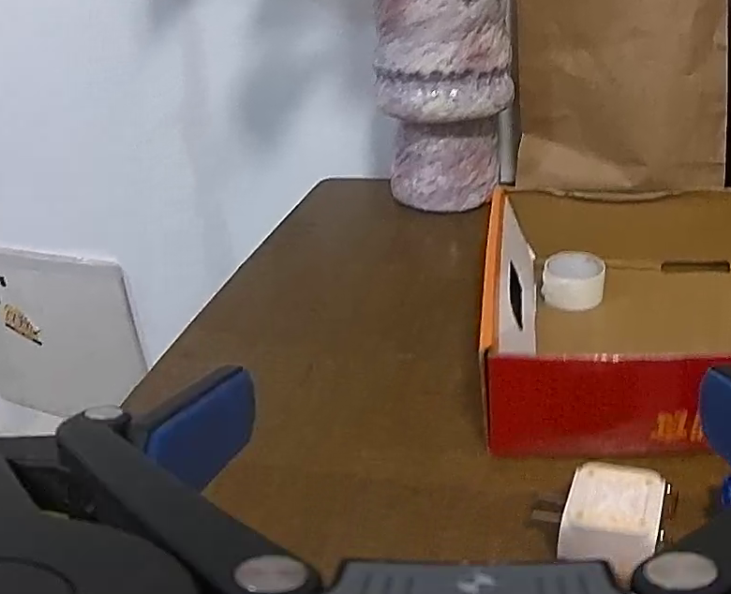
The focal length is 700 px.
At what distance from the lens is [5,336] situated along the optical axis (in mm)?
1150

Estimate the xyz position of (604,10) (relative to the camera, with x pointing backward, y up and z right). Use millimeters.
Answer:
(-582, 264, 219)

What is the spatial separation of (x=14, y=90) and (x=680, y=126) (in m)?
0.89

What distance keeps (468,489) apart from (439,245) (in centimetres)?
29.7

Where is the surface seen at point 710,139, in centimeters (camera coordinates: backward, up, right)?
(-59.1, 14.5, 32.5)

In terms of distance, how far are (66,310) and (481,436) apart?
0.87 metres

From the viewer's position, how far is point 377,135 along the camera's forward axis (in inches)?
30.55

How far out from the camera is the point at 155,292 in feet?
3.26

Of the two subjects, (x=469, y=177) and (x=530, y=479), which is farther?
(x=469, y=177)

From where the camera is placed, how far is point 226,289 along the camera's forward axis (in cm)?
56.9

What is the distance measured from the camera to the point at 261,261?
1.997 feet

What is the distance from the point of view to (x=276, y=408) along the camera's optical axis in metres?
0.43

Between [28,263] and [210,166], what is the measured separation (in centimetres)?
41.1

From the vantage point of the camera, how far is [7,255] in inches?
41.30

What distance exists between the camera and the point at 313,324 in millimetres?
514

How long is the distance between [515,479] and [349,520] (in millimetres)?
90

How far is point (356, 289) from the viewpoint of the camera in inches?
21.93

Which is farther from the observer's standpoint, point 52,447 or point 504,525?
point 504,525

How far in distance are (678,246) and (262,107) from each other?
50.3 cm

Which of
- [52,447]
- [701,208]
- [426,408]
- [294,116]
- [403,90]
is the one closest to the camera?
[52,447]

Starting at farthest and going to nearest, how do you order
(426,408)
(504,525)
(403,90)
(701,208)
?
(403,90) → (701,208) → (426,408) → (504,525)

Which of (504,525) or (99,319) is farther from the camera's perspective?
(99,319)

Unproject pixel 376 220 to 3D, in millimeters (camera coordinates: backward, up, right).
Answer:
(-670, 73, 10)
